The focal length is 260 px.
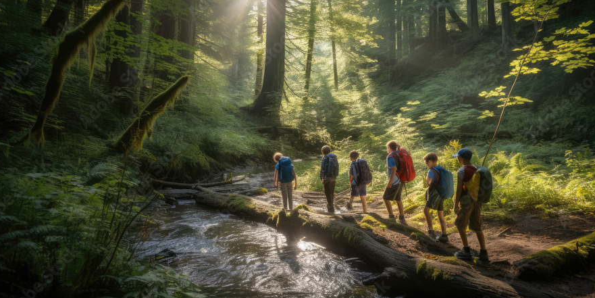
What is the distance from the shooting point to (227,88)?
24.3m

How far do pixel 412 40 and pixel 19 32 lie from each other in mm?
28708

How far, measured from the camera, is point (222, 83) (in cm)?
1591

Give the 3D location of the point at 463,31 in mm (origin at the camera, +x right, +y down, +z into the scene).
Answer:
(15695, -11114, 24789)

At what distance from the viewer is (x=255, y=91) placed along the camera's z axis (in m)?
20.6

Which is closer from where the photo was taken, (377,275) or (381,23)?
(377,275)

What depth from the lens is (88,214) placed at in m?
2.97

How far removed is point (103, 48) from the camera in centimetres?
782

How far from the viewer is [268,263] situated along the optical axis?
502 centimetres

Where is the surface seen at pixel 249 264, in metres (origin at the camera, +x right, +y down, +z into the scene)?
(-0.90, 2.17, 4.97)

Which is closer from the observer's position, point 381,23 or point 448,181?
point 448,181

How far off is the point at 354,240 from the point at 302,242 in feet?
4.40

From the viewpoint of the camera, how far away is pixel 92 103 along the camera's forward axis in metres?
8.30

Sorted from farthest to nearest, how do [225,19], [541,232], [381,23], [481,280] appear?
1. [381,23]
2. [225,19]
3. [541,232]
4. [481,280]

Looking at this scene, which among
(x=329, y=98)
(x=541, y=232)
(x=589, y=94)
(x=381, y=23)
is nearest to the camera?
(x=541, y=232)

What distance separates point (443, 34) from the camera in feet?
80.7

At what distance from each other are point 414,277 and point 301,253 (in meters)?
2.31

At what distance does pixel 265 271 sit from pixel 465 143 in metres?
13.2

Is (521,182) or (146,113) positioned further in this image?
(521,182)

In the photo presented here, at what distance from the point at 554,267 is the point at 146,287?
527 cm

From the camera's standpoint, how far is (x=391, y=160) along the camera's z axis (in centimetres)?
635

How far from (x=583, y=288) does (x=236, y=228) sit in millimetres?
6124

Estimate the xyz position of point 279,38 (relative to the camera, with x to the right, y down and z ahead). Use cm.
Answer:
(-104, -657, 1555)
